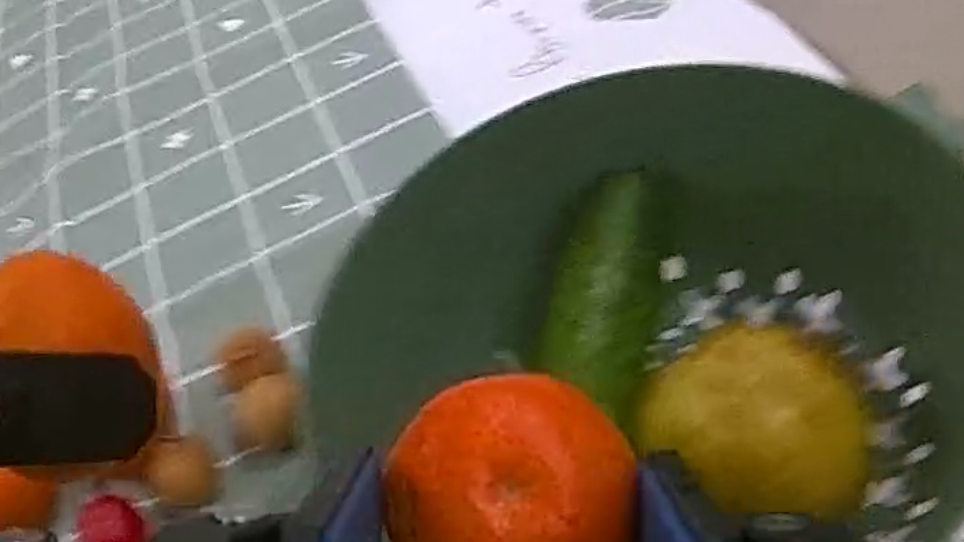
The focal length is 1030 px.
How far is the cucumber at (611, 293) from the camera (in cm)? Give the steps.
True size ≈ 3.4 cm
Endpoints: (553, 281), (662, 305)
Size in pixels = √((662 − 553)² + (305 − 281)²) = 112 px
Distance from the camera = focal length × true size / size in pixels = 1030 × 3.4 / 112 = 31.3 cm
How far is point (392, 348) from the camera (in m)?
0.307
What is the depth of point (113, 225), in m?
0.476
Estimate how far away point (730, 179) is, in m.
0.334
